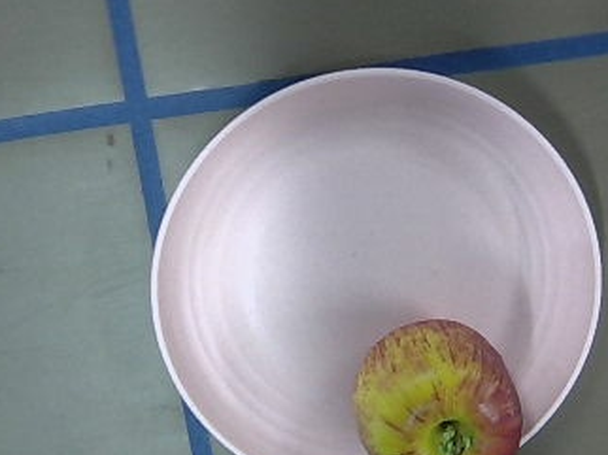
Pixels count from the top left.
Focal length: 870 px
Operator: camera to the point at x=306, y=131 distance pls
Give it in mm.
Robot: Approximately 387 millimetres.
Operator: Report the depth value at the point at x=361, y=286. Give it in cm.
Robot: Approximately 40.9 centimetres.
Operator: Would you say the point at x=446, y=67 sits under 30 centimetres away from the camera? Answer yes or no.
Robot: No.
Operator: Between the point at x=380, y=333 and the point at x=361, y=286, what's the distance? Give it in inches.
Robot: Approximately 1.0 inches.
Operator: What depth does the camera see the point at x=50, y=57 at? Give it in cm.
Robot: Approximately 38.9 centimetres.
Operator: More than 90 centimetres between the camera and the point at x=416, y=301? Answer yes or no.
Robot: No.
